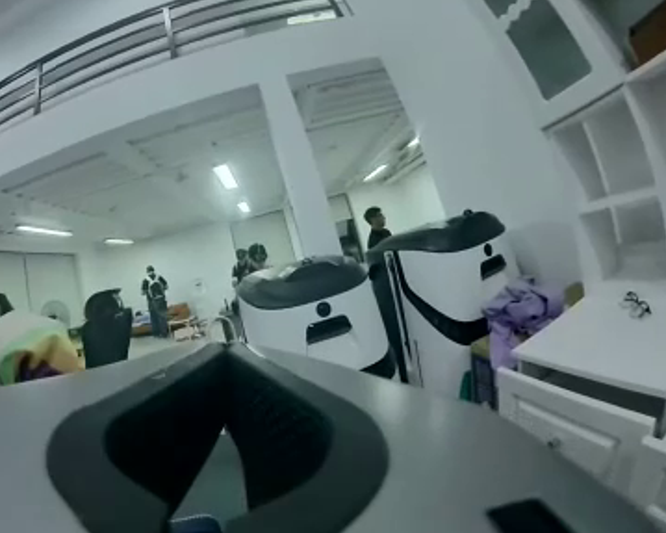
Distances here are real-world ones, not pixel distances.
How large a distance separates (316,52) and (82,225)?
5116mm

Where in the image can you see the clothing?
(21,340)

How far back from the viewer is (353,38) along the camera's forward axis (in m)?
1.888

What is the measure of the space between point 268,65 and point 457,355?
2156mm

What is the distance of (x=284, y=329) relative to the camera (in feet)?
3.342

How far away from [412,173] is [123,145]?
6.198 metres

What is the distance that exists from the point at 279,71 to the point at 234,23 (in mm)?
924

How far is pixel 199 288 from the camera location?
5384mm

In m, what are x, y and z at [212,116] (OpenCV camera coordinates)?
(-1.110, -1.473, 2.302)

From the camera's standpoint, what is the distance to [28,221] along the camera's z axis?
295.5 cm

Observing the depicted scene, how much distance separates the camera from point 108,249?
4.766 meters

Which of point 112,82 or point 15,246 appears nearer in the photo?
point 112,82

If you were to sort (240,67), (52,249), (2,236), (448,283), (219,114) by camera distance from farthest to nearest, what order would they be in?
(52,249)
(2,236)
(219,114)
(240,67)
(448,283)

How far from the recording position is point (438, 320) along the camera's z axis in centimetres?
129.5

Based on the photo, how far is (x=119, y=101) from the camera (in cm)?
153.9

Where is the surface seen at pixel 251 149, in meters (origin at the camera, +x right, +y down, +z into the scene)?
(-1.059, -1.606, 3.529)

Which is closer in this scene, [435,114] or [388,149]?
[435,114]

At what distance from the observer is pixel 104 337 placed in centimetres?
133.3
